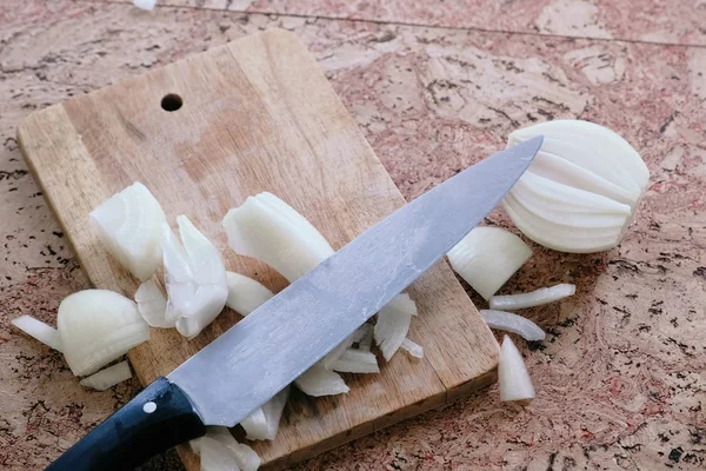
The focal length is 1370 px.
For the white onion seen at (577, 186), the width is 6.5 centimetres.
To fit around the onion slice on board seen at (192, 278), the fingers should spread 2.7 centimetres.
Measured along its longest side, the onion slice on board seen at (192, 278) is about 5.4 centimetres.
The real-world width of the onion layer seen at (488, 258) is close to 3.7 centimetres.
